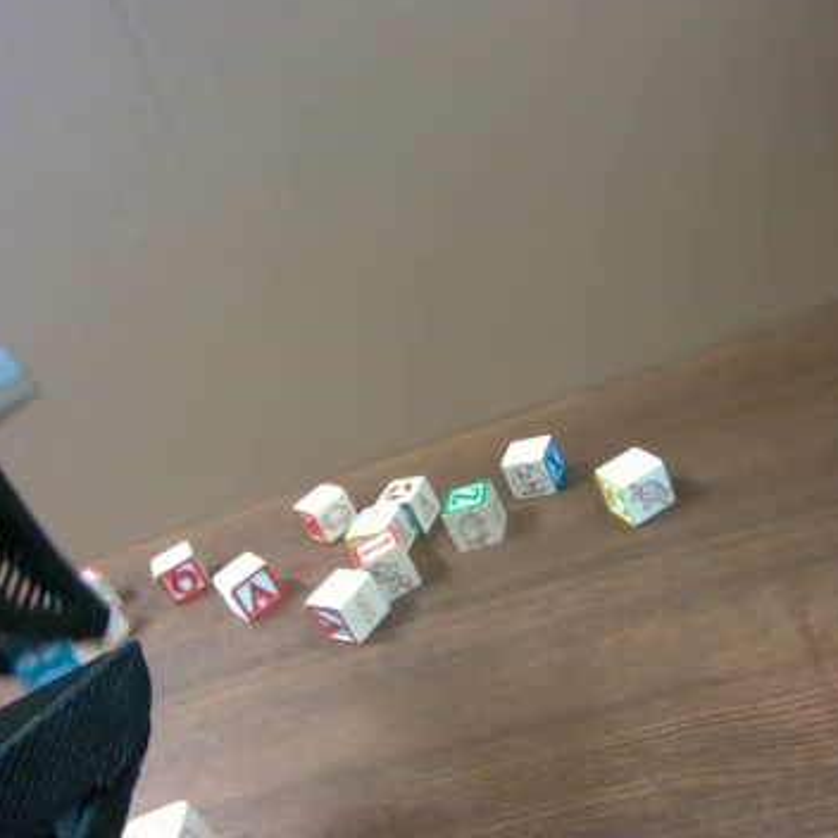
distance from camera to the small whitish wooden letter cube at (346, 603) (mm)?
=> 438 millimetres.
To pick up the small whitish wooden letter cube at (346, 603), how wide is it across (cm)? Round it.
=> 4 centimetres.
